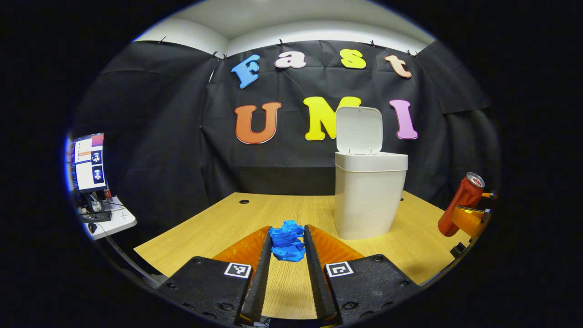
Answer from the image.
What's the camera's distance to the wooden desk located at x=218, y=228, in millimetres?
about 427mm

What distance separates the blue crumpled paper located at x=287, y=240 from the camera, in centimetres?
about 11.4cm

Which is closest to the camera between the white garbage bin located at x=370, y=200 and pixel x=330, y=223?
the white garbage bin located at x=370, y=200

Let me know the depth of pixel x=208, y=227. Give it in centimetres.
about 41.9cm

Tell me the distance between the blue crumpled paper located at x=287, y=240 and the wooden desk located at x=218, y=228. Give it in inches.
about 17.0in

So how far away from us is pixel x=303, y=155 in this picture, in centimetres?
about 82.9cm

